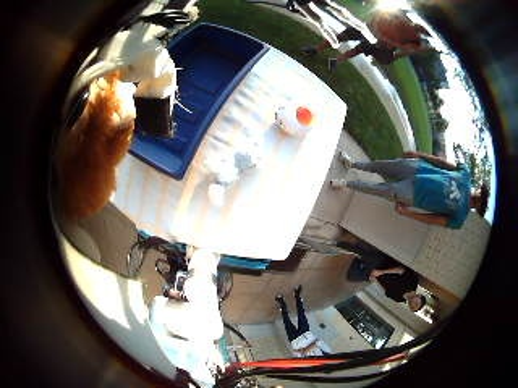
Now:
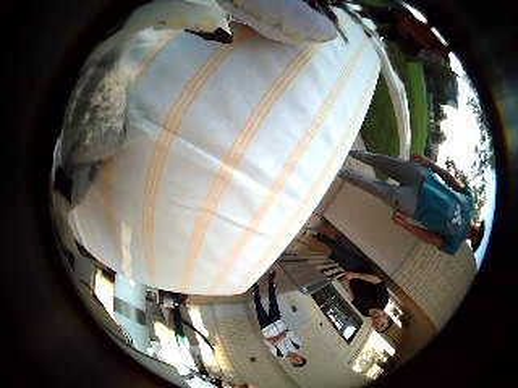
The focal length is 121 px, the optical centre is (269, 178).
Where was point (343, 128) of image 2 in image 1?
[323, 156]
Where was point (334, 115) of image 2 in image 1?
[317, 153]
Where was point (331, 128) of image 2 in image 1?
[316, 158]
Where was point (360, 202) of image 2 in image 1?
[370, 206]
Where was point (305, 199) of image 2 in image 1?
[311, 189]
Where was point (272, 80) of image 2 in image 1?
[293, 148]
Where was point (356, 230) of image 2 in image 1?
[371, 231]
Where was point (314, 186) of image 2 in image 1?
[314, 183]
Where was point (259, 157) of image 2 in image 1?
[293, 173]
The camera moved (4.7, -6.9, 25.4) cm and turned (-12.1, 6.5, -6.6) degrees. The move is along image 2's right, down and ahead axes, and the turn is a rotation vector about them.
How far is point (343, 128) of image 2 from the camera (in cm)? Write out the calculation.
Same point in image 1: (323, 156)
Lens distortion: too large to triangulate
Depth by eye ≈ 16.0 cm
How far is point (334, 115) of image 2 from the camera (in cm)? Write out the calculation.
Same point in image 1: (317, 153)
Lens distortion: too large to triangulate
Depth by eye ≈ 14.3 cm
